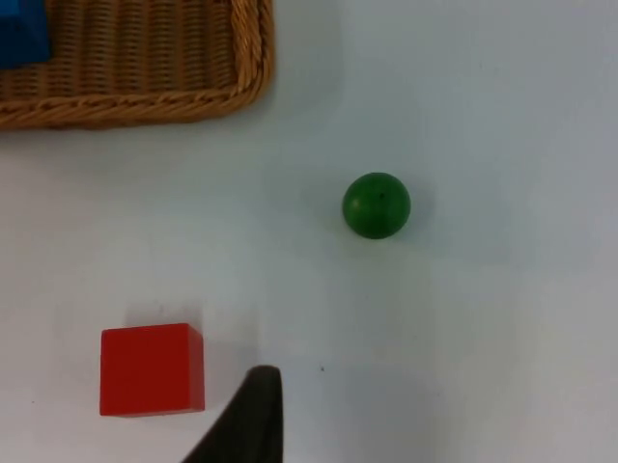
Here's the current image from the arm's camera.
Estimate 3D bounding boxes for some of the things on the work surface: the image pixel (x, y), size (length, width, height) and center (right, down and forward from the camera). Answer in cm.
red cube: [158, 369], [5.0, 4.8, 5.1], [-8.9, 8.6, 34.9] cm
green ball: [377, 205], [4.2, 3.8, 3.6], [4.4, -1.3, 39.1] cm

